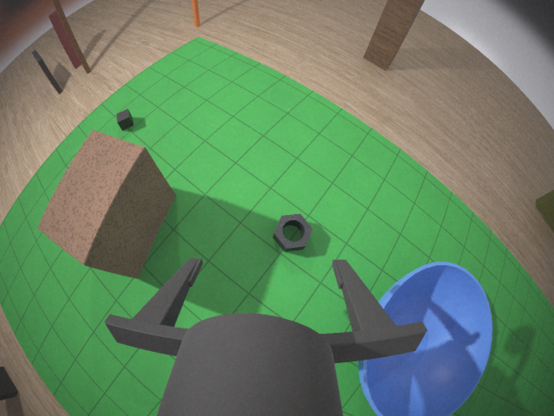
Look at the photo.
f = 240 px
The bowl located at <441, 348> sits 19.6 centimetres from the camera.
The camera is separated from the cube located at <125, 120> by 25.8 centimetres.
The distance from the nut located at <299, 225> to the box located at <108, 205> is 17.0 centimetres.
The distance between the lens and the box located at <108, 205> is 14.3 centimetres.
